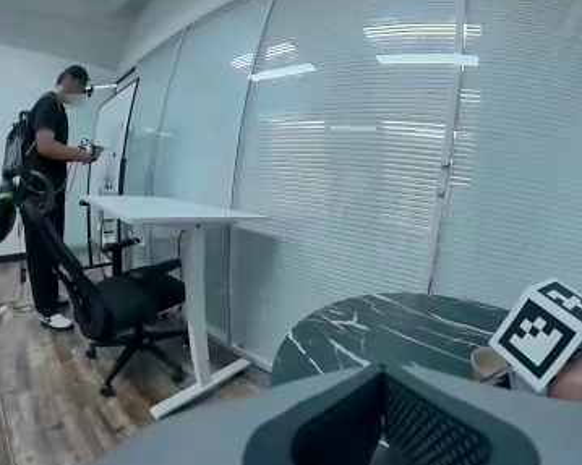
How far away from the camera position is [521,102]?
0.55m

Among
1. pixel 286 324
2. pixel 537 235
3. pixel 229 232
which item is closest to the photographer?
pixel 537 235

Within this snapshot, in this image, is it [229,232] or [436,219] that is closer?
[436,219]

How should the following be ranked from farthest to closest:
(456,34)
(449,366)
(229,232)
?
(229,232) > (456,34) > (449,366)

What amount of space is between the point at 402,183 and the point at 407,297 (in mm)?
440

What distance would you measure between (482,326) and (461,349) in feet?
0.52

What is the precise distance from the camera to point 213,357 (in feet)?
4.92

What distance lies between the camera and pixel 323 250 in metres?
1.11

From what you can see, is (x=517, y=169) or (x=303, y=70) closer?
(x=517, y=169)

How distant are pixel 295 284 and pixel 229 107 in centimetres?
113.6

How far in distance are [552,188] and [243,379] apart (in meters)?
1.74

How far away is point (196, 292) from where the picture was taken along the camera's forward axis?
1088 millimetres

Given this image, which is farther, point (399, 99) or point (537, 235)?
point (399, 99)

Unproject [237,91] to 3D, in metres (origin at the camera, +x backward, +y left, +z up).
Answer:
(-1.449, 0.364, 0.850)

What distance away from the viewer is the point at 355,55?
0.96 metres

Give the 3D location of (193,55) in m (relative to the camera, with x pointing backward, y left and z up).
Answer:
(-1.828, 0.878, 1.409)

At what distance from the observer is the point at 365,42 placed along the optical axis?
0.93 m

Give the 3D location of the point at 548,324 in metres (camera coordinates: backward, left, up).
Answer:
(-0.112, -0.194, -0.075)

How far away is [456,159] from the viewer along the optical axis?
72.1 cm

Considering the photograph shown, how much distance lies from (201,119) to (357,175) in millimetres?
1271

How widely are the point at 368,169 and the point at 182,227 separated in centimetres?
77.9

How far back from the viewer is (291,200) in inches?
47.59

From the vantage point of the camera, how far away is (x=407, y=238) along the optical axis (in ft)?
2.81
